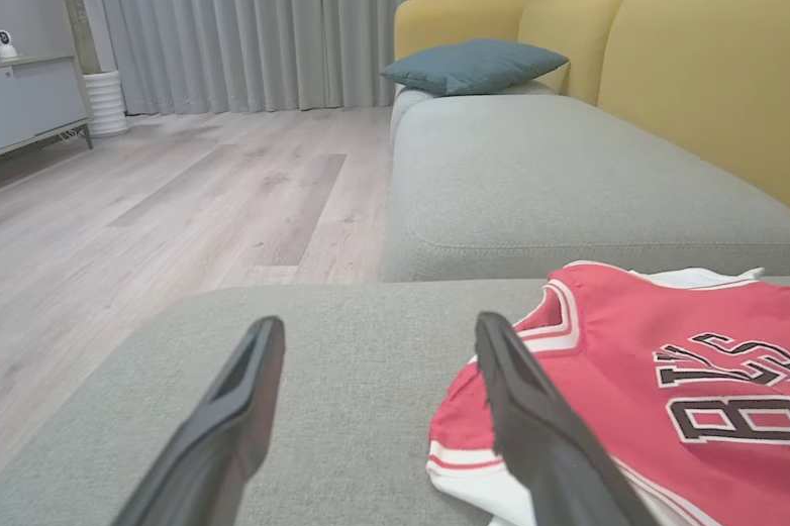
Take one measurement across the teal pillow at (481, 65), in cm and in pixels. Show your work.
Actual span ≈ 64.3 cm
Opposite edges: (381, 74), (567, 59)
Apparent span = sqrt((567 - 381)^2 + (74 - 59)^2) = 187 px
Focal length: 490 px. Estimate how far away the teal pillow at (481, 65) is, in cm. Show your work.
Distance from the camera = focal length * actual span / apparent span = 490 * 64.3 / 187 = 168.5 cm
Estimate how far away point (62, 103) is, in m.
2.45
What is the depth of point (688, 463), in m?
0.23
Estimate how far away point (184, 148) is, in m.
2.60
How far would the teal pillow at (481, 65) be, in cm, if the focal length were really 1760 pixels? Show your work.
Distance from the camera = focal length * actual span / apparent span = 1760 * 64.3 / 187 = 605.2 cm
